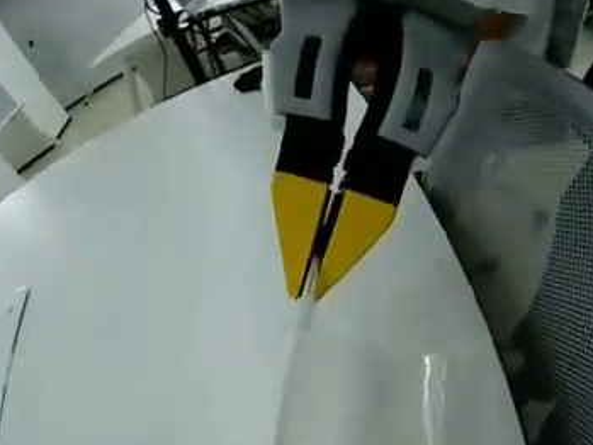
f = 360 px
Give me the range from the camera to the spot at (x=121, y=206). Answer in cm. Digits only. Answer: 52.1
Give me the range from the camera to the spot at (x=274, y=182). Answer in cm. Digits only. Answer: 14.2
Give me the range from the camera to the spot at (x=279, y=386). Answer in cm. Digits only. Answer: 26.4
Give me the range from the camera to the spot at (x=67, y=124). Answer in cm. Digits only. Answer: 364.4
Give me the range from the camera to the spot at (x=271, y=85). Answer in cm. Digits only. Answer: 13.7
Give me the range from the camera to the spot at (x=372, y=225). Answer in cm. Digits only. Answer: 14.0
